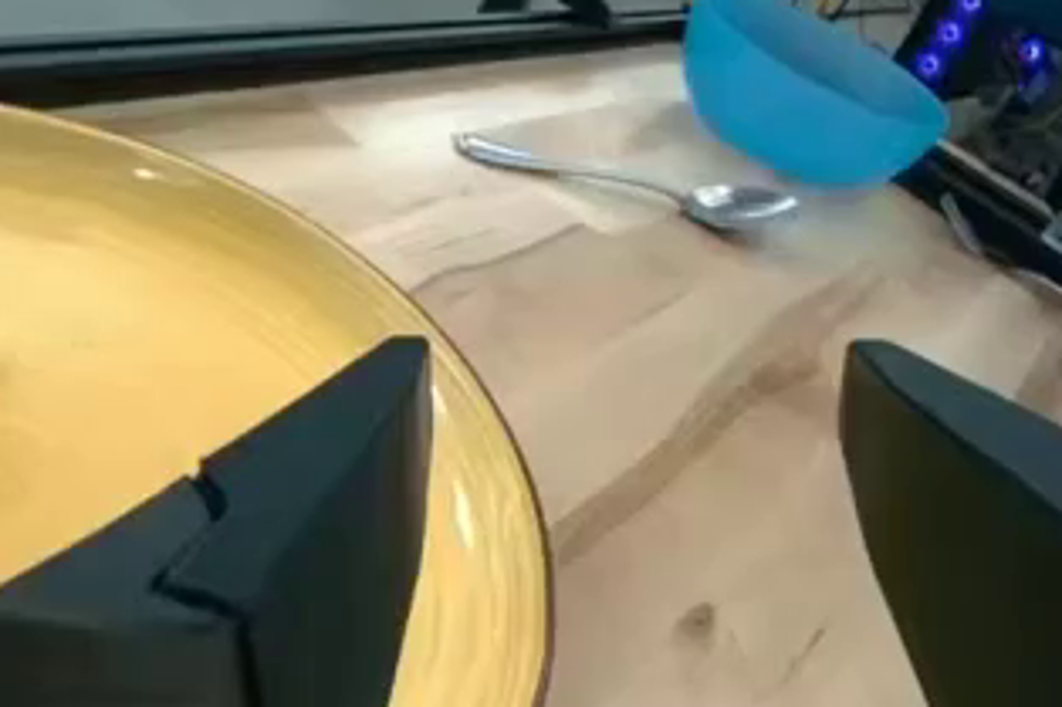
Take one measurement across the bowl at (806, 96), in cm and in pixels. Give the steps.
Physical span ~ 15.4 cm
Edge pixels: (689, 39), (919, 154)
Span in pixels = sqrt((919 - 689)**2 + (154 - 39)**2) = 257 px
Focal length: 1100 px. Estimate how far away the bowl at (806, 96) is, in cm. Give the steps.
Distance from the camera = focal length * physical span / span in pixels = 1100 * 15.4 / 257 = 65.9 cm
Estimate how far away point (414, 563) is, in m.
0.096
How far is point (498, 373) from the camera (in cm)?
38.5
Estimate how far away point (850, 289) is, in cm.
54.0
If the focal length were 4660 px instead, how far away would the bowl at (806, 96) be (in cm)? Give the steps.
Distance from the camera = focal length * physical span / span in pixels = 4660 * 15.4 / 257 = 279.2 cm
